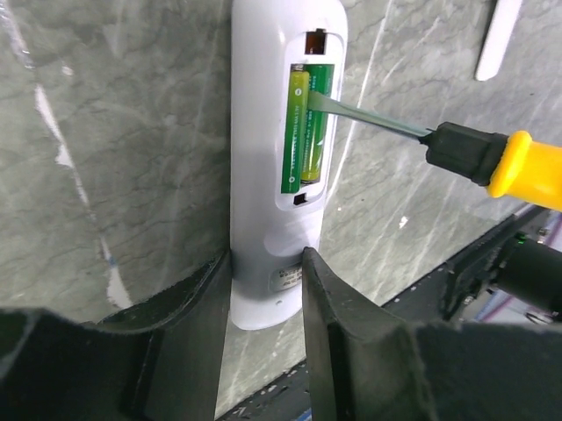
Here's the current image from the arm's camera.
1. If a cursor moved straight across the picture from right to left, would it pass the yellow-handled screwdriver at [514, 166] before the battery at [299, 78]?
Yes.
2. Working up from the photo's lower edge, would the yellow-handled screwdriver at [514, 166] be met sooner than the battery at [299, 78]?
Yes.
3. In a horizontally flipped copy of this photo, is the battery at [299, 78] to the right or left of the yellow-handled screwdriver at [514, 166]?
Right.
